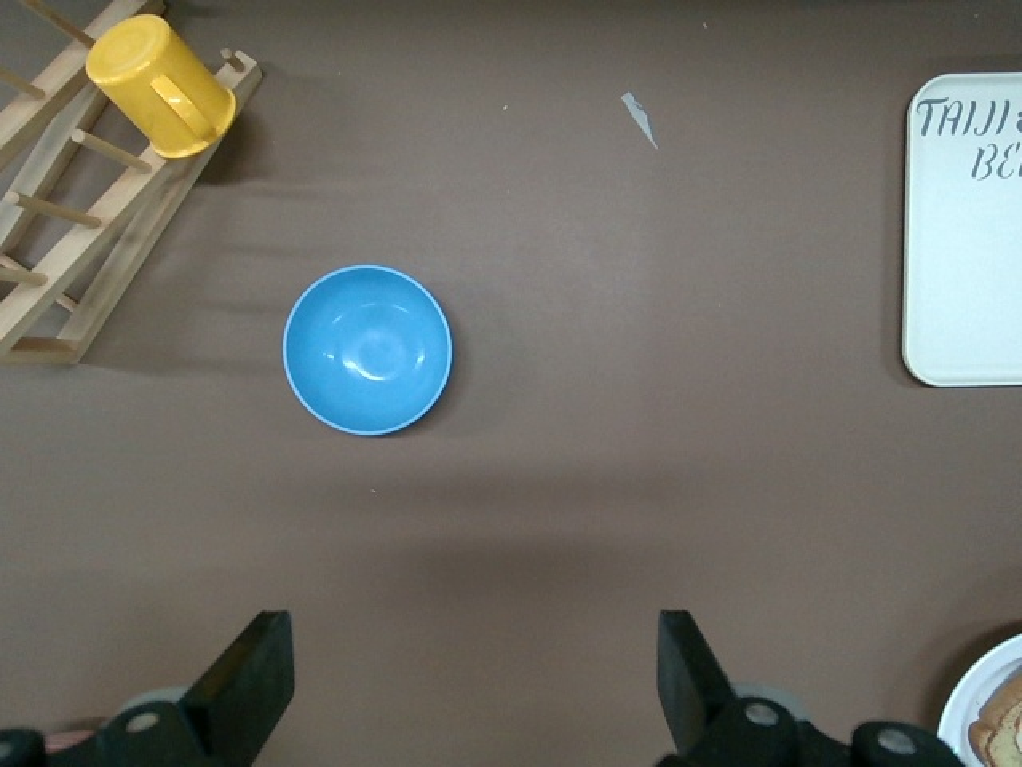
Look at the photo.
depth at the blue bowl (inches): 20.9
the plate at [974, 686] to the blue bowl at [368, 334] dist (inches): 24.3
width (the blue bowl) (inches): 5.3
